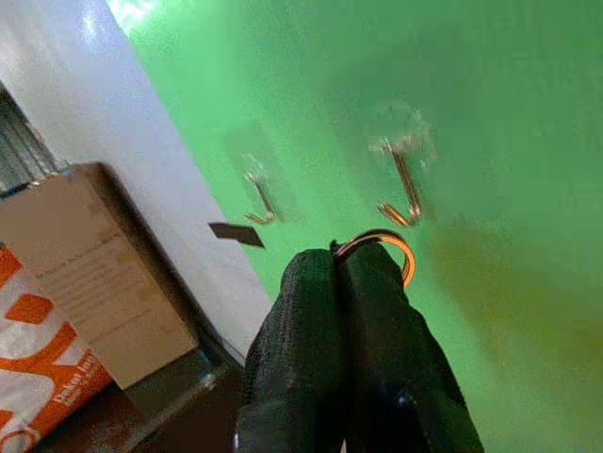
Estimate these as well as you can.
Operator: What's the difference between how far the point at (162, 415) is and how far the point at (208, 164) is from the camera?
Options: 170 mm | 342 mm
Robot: 342 mm
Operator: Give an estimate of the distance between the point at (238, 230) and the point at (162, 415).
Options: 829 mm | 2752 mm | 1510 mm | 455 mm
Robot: 455 mm
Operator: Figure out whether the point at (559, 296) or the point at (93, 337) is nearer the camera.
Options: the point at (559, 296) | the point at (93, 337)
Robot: the point at (559, 296)
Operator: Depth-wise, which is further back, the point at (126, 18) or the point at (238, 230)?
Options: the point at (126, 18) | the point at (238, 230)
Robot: the point at (238, 230)
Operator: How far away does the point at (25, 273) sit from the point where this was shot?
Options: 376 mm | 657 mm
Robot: 657 mm
